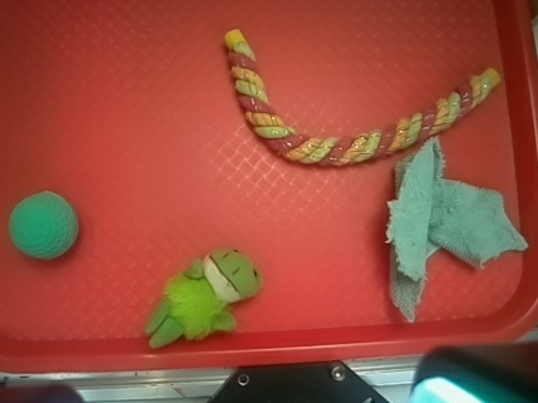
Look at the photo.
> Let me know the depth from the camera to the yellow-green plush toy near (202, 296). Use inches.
9.4 in
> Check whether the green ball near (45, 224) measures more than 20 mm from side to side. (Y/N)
Y
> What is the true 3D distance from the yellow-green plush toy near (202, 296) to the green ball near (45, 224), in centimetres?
10.2 cm
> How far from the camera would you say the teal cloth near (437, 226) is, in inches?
10.3 in
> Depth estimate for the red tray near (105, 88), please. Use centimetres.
27.3 cm
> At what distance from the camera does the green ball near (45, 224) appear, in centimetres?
23.9 cm
